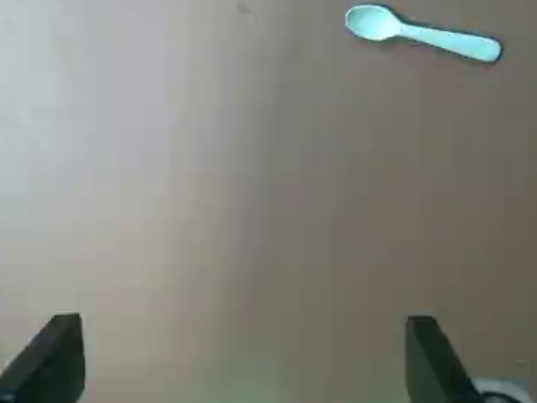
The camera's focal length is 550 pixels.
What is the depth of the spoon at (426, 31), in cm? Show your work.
True size ≈ 15.7 cm
Endpoints: (346, 16), (500, 46)
Size in the image = sqrt((500 - 346)^2 + (46 - 16)^2) = 157 px
Depth = focal length * true size / size in the image = 550 * 15.7 / 157 = 55.0 cm
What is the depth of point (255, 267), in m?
0.624
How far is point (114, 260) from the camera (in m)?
0.632
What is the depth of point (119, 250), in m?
0.629
